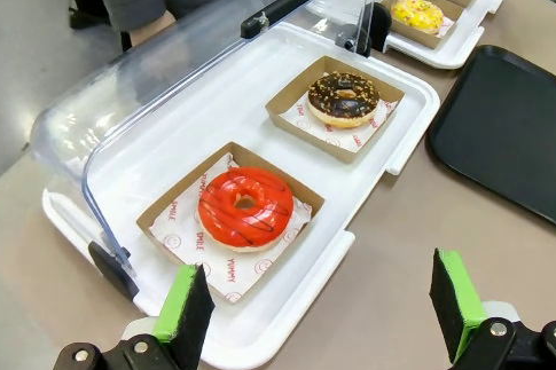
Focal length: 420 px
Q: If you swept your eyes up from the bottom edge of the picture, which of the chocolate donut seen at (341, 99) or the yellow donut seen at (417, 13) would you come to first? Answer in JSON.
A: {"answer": "the chocolate donut"}
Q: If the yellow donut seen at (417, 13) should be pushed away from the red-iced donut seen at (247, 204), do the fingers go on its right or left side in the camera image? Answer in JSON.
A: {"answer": "left"}
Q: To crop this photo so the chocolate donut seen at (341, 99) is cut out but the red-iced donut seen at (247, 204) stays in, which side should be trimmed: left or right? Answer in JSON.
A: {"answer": "right"}
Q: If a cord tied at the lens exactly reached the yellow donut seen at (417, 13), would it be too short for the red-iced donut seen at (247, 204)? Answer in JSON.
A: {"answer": "no"}
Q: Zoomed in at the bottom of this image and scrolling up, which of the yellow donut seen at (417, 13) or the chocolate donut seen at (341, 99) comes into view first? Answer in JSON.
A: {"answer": "the chocolate donut"}
